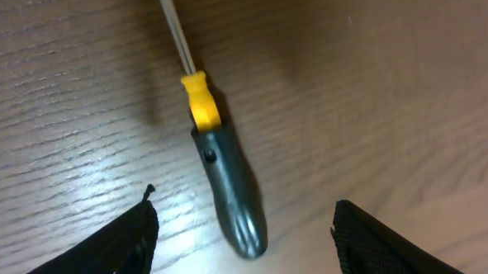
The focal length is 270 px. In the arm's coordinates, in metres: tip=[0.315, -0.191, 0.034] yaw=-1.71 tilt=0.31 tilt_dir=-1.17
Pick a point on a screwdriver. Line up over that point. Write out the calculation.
Screwdriver: at (230, 176)
Where the gripper would land: (227, 186)
Error right in the picture: about 0.001 m
Error up in the picture: about 0.004 m
Picture right, in the arm's axes = (cos(yaw), sin(yaw)) = (cos(-1.71), sin(-1.71)) = (-0.139, -0.990)
Picture up, in the arm's axes = (-sin(yaw), cos(yaw)) = (0.990, -0.139)
Move = error right * picture right + error up * picture up = 0.001 * (-0.139, -0.990) + 0.004 * (0.990, -0.139) = (0.004, -0.002) m
Goal = tip + move = (0.315, -0.191) + (0.004, -0.002) = (0.319, -0.193) m
Length of the move = sqrt(0.004^2 + (-0.002)^2) = 0.004 m
Lined up to begin with (within 0.02 m)? 0.004 < 0.02, so yes
